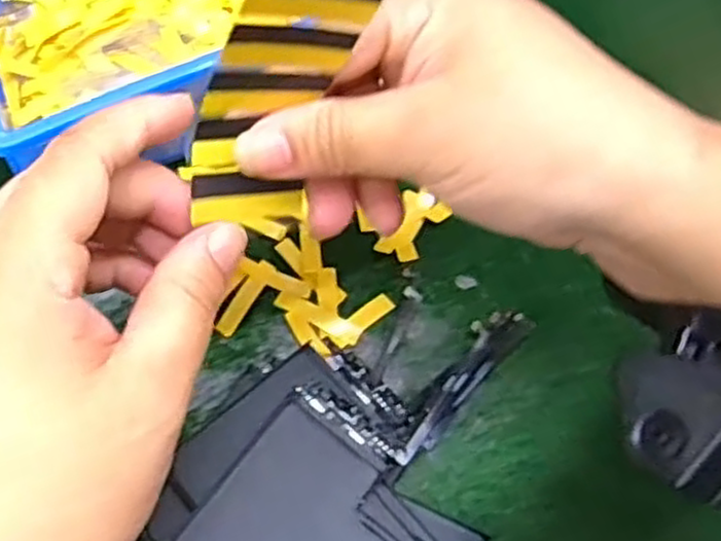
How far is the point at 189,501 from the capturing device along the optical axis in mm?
244

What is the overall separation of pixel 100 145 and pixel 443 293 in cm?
17.4

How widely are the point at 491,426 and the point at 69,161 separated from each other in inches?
7.31

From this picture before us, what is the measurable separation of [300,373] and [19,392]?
0.126 metres

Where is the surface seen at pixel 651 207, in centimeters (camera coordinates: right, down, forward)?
(6.7, -1.6, 18.9)

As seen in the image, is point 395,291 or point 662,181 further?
point 395,291

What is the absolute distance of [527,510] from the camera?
280 millimetres

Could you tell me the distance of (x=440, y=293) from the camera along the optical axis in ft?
1.027

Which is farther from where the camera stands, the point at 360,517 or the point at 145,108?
the point at 360,517

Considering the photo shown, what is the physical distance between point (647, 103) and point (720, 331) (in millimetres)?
59

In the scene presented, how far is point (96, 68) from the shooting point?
0.308 metres

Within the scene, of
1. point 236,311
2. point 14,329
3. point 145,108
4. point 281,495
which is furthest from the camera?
point 236,311

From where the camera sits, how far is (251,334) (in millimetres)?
294

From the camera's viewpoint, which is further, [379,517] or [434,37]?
[379,517]

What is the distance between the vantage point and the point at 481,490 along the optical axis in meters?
0.280

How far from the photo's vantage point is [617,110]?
7.48 inches

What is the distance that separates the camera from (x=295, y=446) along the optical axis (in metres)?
0.246

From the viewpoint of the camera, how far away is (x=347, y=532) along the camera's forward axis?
23.6cm

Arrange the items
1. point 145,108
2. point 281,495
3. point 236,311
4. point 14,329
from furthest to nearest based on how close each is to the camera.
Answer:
point 236,311
point 281,495
point 145,108
point 14,329

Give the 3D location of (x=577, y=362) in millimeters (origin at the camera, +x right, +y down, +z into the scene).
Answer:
(79, 32, 306)

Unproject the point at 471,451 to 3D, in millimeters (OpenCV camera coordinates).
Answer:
(37, 61, 287)

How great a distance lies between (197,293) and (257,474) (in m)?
0.076

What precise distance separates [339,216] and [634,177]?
0.079 m
